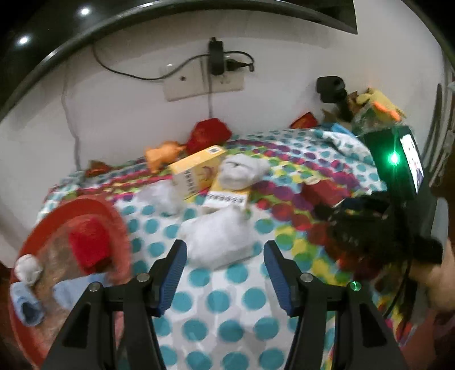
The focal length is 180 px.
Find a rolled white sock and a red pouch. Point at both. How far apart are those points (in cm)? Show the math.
Rolled white sock: at (219, 239), depth ≈ 15.4 cm
Red pouch: at (88, 247), depth ≈ 15.6 cm
Offset across the image ≈ 16.1 cm
Depth offset = 15.6 − 15.4 = 0.2 cm
Distance = √(offset across the image² + depth offset²) = √(16.1² + 0.2²) = 16.1 cm
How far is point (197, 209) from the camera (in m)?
0.245
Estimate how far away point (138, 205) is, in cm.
25.9
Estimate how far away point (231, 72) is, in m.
0.299
